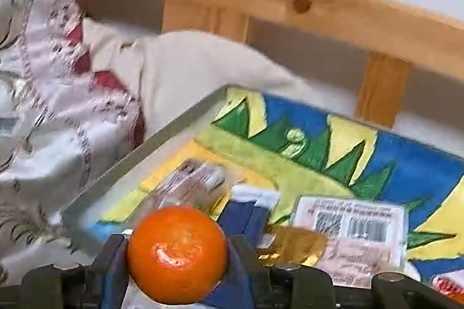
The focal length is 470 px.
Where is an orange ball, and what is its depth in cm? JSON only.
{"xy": [177, 252], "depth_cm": 13.4}
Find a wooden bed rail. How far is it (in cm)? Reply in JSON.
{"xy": [394, 30], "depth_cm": 43.9}
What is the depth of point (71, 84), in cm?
46.5
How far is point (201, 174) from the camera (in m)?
0.401
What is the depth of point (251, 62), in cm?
52.6
